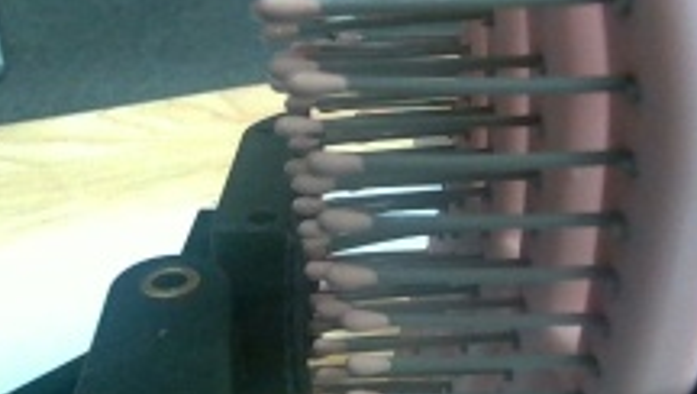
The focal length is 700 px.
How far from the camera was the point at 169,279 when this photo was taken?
7.8 centimetres

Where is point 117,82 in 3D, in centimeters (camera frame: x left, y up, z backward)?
(42.5, 21.2, -126.8)

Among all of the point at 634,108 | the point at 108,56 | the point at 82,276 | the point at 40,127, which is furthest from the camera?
the point at 108,56

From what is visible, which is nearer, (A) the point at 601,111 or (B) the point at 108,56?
(A) the point at 601,111

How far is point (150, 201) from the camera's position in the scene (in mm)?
308

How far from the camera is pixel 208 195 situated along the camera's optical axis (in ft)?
1.029

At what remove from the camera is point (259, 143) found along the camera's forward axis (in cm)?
10.9

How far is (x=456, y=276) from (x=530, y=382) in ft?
0.044

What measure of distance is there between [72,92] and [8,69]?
128 mm

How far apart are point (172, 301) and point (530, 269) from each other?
3.6 centimetres

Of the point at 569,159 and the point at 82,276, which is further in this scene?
the point at 82,276

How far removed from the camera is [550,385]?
0.231ft

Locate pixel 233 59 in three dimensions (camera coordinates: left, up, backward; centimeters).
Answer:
(22.9, 27.6, -138.1)

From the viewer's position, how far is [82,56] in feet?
4.267

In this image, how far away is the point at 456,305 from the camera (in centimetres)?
7.2

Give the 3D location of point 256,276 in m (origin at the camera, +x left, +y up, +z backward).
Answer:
(0.011, -0.009, -0.083)

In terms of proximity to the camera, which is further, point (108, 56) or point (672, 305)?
point (108, 56)

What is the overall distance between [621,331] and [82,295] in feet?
0.770

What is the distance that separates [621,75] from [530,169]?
0.037ft

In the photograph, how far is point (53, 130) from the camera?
34.2cm

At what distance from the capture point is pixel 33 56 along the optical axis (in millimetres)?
1273

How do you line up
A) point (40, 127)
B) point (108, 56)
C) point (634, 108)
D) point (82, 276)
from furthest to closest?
point (108, 56)
point (40, 127)
point (82, 276)
point (634, 108)
